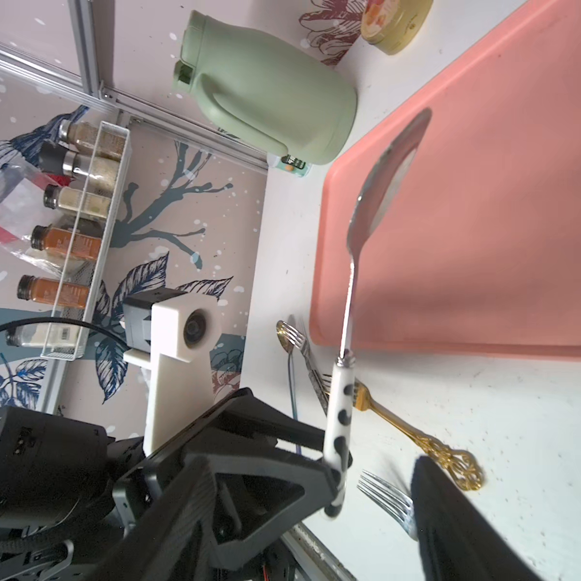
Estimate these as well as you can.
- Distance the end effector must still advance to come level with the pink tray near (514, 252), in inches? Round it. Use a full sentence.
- Ignoring sideways offset, the pink tray near (514, 252) is ahead of the fingertips along the approach axis by 7 in.
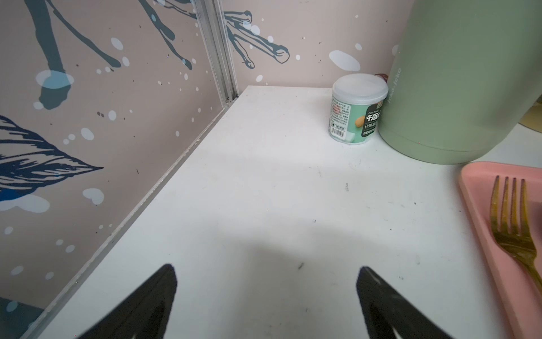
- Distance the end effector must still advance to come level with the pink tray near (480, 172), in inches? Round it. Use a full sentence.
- Ignoring sideways offset, the pink tray near (480, 172) is ahead of the fingertips along the approach axis by 5 in.
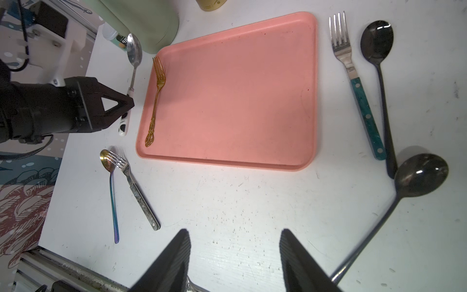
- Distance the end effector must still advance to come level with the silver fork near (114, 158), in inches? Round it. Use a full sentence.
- Ignoring sideways offset, the silver fork near (114, 158) is ahead of the fingertips along the approach axis by 11 in.
